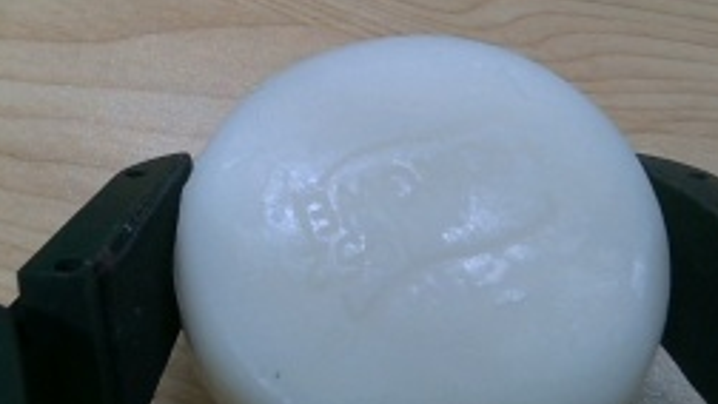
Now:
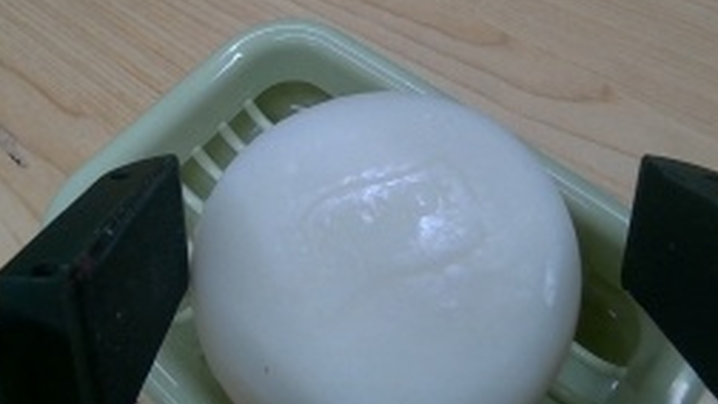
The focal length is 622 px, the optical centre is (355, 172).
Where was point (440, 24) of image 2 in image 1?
out of view
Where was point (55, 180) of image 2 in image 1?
out of view
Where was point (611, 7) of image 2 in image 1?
out of view
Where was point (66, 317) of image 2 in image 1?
on the gripper
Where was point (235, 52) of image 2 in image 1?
out of view
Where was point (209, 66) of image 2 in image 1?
out of view
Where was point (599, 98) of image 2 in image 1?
out of view
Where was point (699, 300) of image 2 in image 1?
on the gripper
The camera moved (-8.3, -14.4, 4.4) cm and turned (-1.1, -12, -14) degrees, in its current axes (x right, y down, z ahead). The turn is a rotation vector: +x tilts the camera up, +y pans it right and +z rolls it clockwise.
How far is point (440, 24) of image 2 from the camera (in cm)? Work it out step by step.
In image 1: out of view, so can't triangulate
Estimated depth ≈ 18.9 cm
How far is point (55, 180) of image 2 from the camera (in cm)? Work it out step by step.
In image 1: out of view, so can't triangulate
Estimated depth ≈ 17.1 cm
